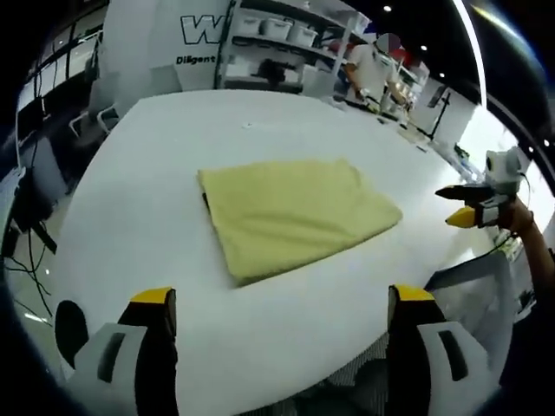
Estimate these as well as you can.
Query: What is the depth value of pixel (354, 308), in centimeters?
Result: 20.0cm or so.
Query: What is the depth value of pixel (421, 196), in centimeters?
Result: 46.8cm or so.
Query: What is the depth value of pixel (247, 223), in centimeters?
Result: 25.9cm or so.
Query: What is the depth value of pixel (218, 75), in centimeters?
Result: 193.5cm or so.
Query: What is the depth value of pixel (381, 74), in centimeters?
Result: 108.7cm or so.
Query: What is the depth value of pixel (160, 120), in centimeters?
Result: 45.9cm or so.
